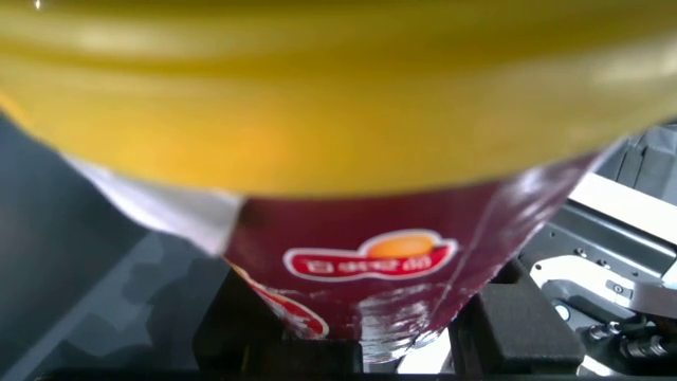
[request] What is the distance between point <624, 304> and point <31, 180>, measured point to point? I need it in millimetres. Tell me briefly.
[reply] Around 542 mm.
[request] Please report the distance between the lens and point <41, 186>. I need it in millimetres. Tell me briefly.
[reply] The depth is 219 mm.
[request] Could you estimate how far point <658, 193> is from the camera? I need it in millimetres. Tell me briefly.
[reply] Depth: 425 mm.
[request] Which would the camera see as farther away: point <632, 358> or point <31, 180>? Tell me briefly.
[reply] The more distant is point <632, 358>.
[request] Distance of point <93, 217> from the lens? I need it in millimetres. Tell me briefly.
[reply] Roughly 221 mm.
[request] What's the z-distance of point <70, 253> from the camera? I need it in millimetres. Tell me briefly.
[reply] 211 mm, roughly.
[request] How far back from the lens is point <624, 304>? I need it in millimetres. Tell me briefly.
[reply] Approximately 368 mm.
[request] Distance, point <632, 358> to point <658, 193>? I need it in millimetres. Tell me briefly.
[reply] Roughly 210 mm.
